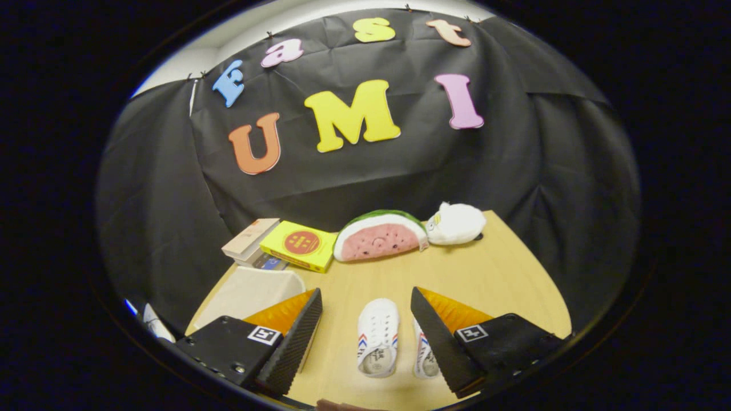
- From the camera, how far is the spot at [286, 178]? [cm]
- Seen from the camera, the spot at [286, 178] lies at a depth of 76.7 cm.
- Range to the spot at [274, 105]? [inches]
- From the lens, the spot at [274, 105] is about 24.5 in away.
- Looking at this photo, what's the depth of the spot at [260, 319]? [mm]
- The range from the camera to the spot at [260, 319] is 79 mm.
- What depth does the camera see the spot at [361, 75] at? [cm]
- Relative to the camera, the spot at [361, 75] sits at a depth of 54.7 cm.
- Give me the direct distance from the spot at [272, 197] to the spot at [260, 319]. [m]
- A straight line from the spot at [272, 197] to the spot at [260, 319] would be 0.851 m long.
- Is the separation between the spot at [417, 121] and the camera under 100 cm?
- yes
